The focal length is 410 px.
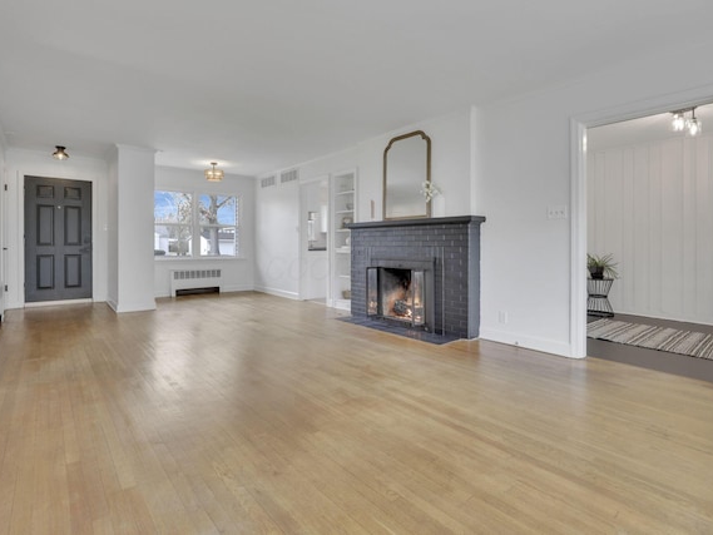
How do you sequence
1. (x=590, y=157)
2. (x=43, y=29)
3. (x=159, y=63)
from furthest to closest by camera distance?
(x=590, y=157) → (x=159, y=63) → (x=43, y=29)

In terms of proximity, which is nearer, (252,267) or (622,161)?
(622,161)

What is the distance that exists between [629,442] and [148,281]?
6.45 metres

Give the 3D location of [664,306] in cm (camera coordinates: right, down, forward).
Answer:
(413, 52, 566)

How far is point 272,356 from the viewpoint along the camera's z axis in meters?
3.80

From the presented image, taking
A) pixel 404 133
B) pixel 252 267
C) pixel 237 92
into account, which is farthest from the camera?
pixel 252 267

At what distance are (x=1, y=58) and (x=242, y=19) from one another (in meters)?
2.20

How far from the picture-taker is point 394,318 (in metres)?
5.44

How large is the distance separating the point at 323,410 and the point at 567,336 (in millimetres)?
2570

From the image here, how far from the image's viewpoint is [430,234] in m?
4.92

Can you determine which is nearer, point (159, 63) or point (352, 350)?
point (159, 63)

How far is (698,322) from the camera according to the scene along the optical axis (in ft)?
17.5

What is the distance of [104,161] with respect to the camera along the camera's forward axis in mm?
7094

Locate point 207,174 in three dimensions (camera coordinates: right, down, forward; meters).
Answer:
(-2.66, -1.65, 7.26)

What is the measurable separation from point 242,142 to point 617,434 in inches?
219

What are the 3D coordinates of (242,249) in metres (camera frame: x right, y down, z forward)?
(-2.54, -0.39, 9.07)

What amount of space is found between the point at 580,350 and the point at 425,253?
1.91 m

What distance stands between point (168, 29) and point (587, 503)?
363 cm

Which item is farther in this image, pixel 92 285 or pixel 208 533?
pixel 92 285

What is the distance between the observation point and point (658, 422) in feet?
7.97

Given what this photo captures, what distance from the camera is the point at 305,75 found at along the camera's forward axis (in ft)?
12.1

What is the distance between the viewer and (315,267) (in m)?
7.77

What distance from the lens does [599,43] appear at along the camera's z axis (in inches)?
124
